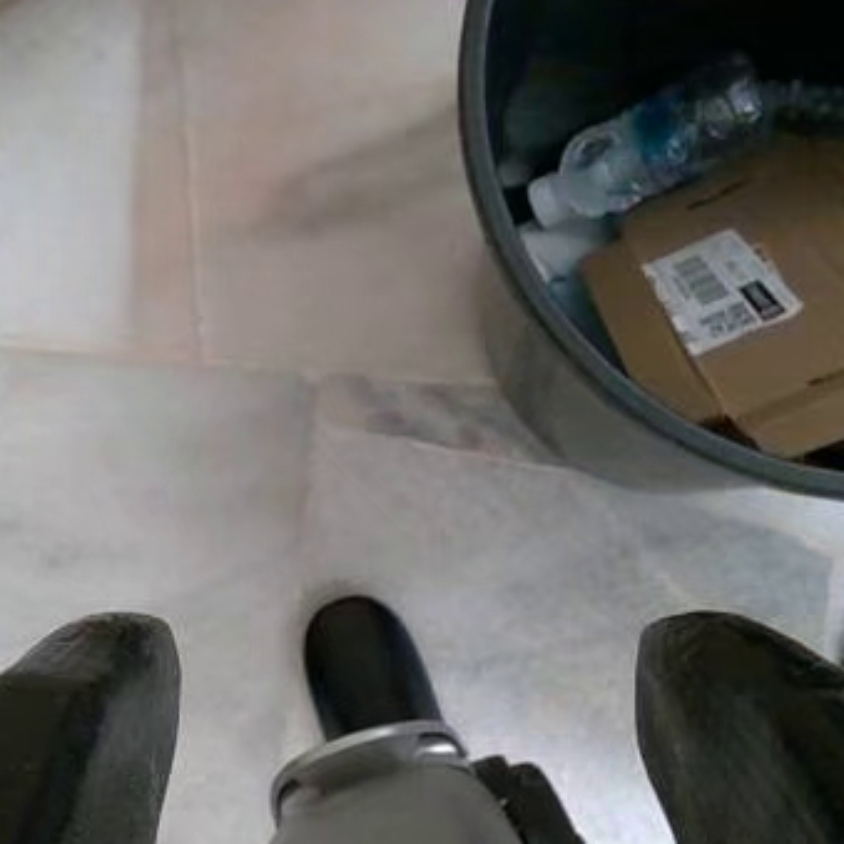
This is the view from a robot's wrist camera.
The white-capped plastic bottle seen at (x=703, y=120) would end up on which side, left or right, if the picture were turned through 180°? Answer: left
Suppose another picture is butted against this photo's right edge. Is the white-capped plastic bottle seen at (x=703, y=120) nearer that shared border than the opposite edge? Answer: yes
